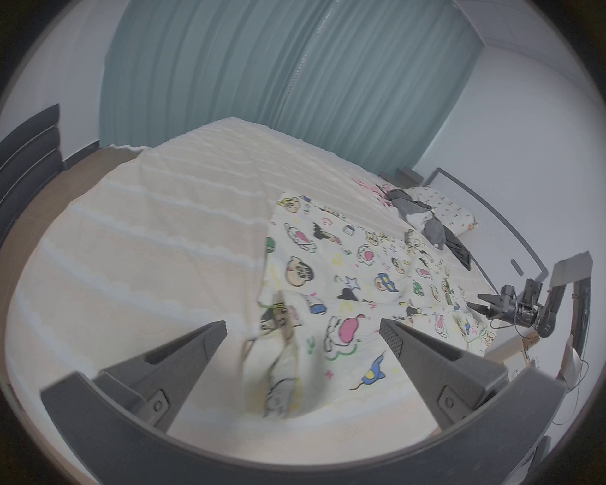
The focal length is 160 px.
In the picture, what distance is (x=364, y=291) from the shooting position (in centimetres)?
23.2

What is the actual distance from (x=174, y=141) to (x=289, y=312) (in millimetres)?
563

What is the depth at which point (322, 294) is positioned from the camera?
190mm

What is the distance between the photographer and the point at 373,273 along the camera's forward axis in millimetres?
274

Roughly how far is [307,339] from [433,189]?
1932mm

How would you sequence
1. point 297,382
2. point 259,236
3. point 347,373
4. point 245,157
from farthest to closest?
point 245,157, point 259,236, point 347,373, point 297,382

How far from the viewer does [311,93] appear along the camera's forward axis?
1.027 meters

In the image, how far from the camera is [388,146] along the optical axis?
4.829 feet

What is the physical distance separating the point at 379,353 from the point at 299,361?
9.8 centimetres

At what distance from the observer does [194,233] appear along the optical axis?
183mm

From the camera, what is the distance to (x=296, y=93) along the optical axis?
1.011m

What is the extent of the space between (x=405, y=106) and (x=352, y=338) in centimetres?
198.7

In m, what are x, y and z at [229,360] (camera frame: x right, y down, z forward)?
(-0.059, 0.096, 0.109)

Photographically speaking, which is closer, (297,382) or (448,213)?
(297,382)

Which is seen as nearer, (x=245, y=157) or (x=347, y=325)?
(x=347, y=325)

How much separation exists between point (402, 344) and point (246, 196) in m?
0.301

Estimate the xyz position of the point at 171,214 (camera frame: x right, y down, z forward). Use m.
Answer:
(-0.180, -0.039, 0.187)

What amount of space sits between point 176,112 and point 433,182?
256.1 cm

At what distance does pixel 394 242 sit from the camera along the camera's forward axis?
1.295 ft

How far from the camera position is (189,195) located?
0.746 ft

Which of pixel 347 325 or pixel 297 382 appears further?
pixel 347 325

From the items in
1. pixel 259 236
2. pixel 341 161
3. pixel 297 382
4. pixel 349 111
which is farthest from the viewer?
pixel 349 111

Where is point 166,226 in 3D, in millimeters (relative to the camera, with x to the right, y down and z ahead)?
(-172, -20, 170)
